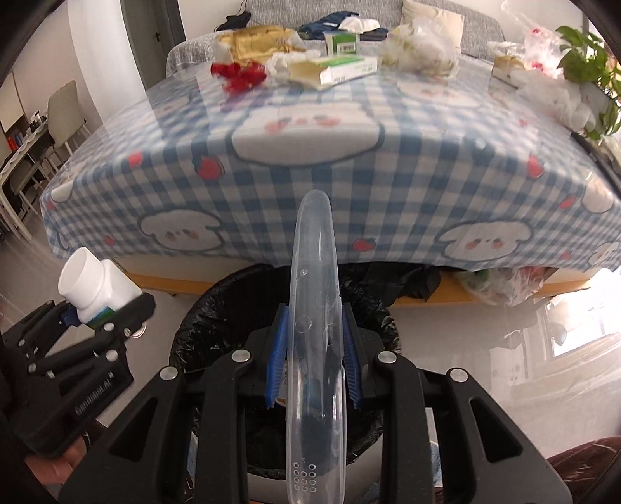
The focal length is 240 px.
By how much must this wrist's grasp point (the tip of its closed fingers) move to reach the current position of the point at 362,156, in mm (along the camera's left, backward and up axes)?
(-30, -19, 101)

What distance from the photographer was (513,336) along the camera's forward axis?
0.456m

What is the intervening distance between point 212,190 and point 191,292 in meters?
0.305

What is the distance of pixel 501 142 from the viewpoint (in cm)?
13.2

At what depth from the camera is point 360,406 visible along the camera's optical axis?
62mm

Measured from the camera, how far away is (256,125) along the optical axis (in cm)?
14.7

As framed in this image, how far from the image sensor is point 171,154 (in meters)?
0.152

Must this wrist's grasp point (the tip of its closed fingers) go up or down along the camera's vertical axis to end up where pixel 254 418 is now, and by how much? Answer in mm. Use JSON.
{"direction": "down", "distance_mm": 232}

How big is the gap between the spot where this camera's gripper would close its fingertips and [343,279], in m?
0.171

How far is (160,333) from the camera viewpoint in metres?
0.538

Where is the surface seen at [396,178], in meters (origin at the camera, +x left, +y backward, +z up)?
(-0.057, -0.160, 0.054)

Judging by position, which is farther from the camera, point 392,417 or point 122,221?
point 122,221

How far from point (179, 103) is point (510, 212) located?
39.2cm

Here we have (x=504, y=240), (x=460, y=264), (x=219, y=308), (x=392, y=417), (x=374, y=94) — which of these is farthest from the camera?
(x=219, y=308)

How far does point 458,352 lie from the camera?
462mm

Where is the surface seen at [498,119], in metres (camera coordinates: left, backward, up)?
(-0.184, -0.161, 0.134)

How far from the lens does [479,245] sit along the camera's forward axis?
8.49 inches

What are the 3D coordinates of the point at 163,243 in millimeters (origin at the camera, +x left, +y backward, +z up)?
(190, -254, 11)

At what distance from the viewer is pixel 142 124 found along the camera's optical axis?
20.8 cm

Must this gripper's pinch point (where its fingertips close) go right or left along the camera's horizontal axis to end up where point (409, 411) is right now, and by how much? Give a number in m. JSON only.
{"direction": "right", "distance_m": 0.023}

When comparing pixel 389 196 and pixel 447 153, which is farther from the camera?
pixel 389 196

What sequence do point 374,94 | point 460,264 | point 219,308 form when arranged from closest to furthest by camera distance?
1. point 374,94
2. point 460,264
3. point 219,308

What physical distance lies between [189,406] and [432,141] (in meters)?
0.187

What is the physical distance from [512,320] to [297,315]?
0.682 meters

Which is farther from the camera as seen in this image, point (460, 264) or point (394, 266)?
point (394, 266)

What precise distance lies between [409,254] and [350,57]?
9.12 inches

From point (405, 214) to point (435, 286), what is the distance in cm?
23.7
